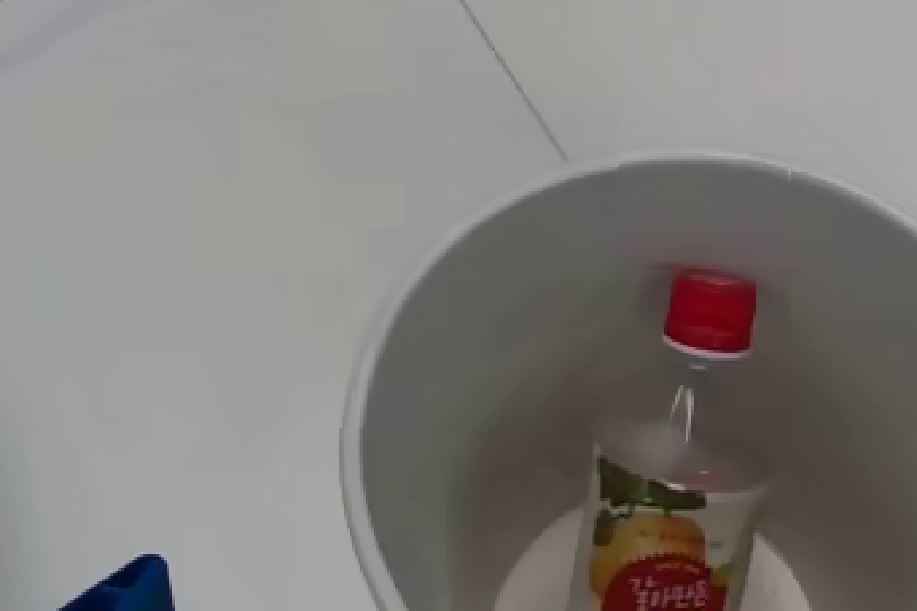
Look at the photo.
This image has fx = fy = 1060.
Is a leftward sweep from the image centre the one that risks meeting the red cap seen at x=697, y=308?
Answer:
No
If you stood in front of the camera looking at it, would the red cap seen at x=697, y=308 be on your left?
Answer:
Yes
If a marble started at the bottle seen at x=662, y=558 and rolled straight toward the right edge of the photo, would it cross the photo's centre line?
Answer:
No
Stitching this image onto the left end of a panorama, would the bottle seen at x=662, y=558 sit nearer the stitch line than the far edge?
Answer:
Yes
